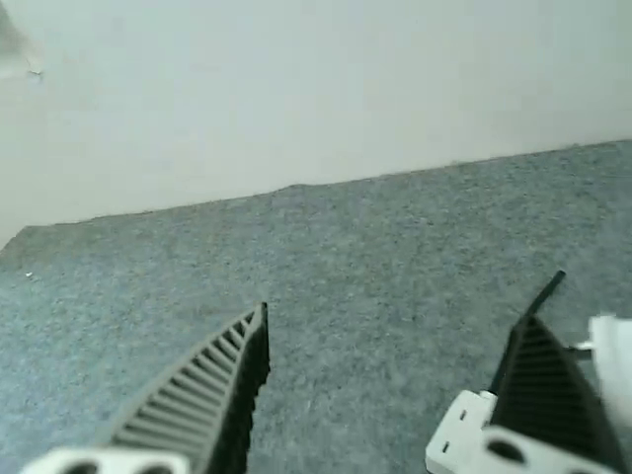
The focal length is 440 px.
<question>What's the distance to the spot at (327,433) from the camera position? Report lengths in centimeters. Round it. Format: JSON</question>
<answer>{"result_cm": 28}</answer>
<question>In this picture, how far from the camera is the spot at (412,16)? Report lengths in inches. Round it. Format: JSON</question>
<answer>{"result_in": 16}</answer>
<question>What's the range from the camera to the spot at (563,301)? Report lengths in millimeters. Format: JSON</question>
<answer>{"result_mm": 320}</answer>
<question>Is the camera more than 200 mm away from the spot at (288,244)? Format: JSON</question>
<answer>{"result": true}</answer>
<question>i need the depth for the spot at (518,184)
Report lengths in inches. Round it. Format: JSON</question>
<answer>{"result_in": 17}</answer>
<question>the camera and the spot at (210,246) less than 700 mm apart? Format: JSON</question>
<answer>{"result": true}</answer>
